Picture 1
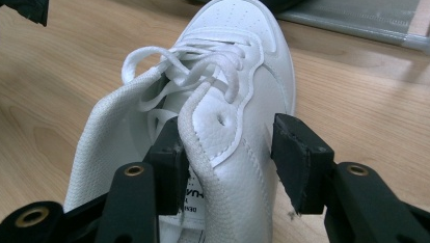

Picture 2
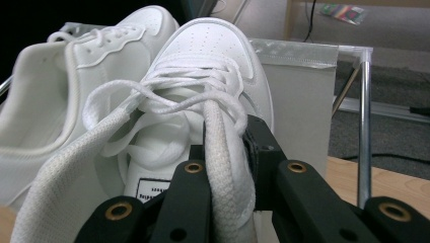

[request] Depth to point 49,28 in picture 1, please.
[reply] The camera is 338 mm from point 49,28 in picture 1.
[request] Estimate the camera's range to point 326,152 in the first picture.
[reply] Close to 70 mm.
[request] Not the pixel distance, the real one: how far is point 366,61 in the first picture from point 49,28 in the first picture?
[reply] 421 mm or so.
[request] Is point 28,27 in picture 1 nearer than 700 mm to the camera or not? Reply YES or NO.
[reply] YES
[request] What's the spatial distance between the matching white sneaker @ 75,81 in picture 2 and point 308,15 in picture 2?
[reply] Roughly 1773 mm.
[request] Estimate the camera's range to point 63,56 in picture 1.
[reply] The camera is 293 mm from point 63,56 in picture 1.
